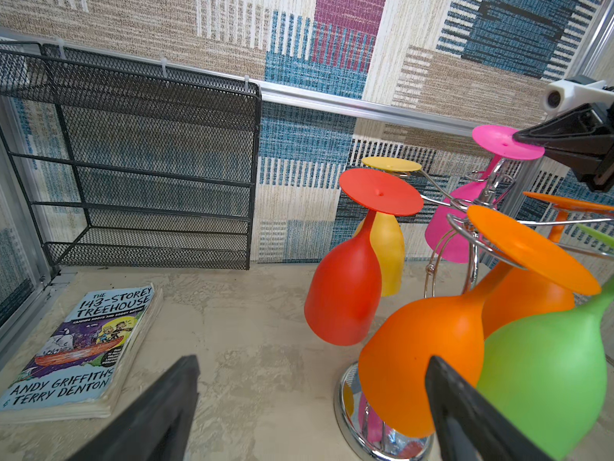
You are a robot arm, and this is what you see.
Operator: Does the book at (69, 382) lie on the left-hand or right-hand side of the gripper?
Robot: Confirmed: left.
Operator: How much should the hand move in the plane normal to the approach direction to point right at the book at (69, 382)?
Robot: It's 307 mm left and 228 mm down in the gripper's frame.
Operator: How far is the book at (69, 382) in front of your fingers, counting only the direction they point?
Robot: Something like 143 mm.
